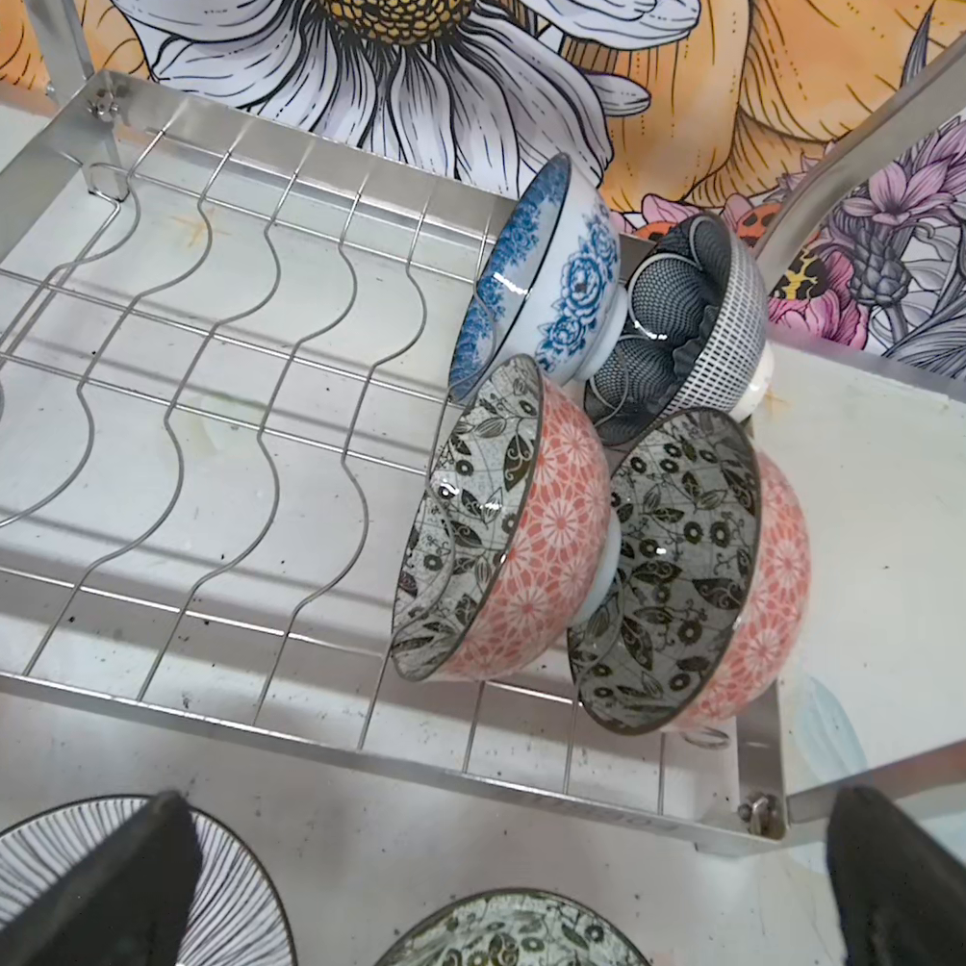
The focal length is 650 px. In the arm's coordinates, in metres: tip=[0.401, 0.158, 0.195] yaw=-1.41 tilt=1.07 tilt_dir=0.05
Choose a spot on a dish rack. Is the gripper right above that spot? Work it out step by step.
Dish rack: at (249, 724)
Where the gripper would land: (403, 882)
Offset right in the picture ≈ -0.067 m
Offset up in the picture ≈ 0.051 m
Picture right, in the arm's axes = (cos(yaw), sin(yaw)) = (cos(-1.41), sin(-1.41)) = (0.160, -0.987)
Picture up, in the arm's axes = (-sin(yaw), cos(yaw)) = (0.987, 0.160)
Move = offset right × picture right + offset up × picture up = -0.067 × (0.160, -0.987) + 0.051 × (0.987, 0.160) = (0.040, 0.074) m
Goal = tip + move = (0.401, 0.158) + (0.040, 0.074) = (0.441, 0.232) m
Length of the move = √(0.040² + 0.074²) = 0.084 m
Lined up (within 0.02 m)? 0.084 ≥ 0.02, so no
